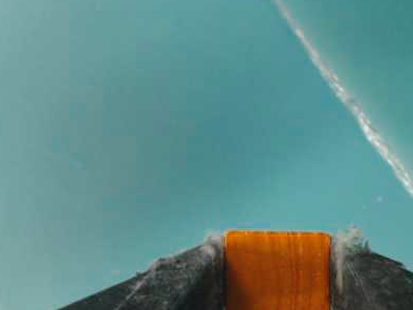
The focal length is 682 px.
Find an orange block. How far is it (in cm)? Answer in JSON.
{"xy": [279, 282], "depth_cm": 14.0}
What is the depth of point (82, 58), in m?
0.324
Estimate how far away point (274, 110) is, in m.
0.319
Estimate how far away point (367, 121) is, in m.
0.316
